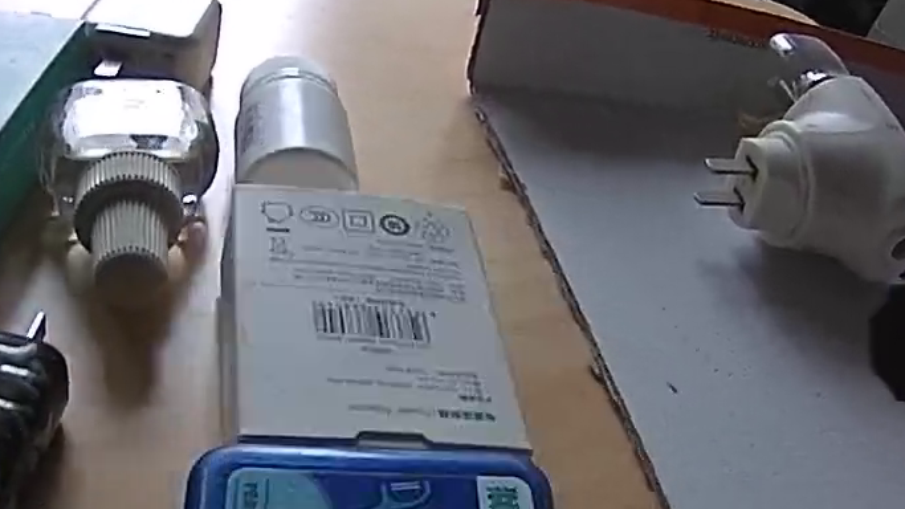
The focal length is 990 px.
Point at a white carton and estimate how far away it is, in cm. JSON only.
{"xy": [354, 305], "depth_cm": 19.8}
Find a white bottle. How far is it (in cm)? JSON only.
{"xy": [296, 126], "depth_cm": 23.7}
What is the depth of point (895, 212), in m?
0.26
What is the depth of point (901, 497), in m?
0.23
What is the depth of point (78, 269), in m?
0.23
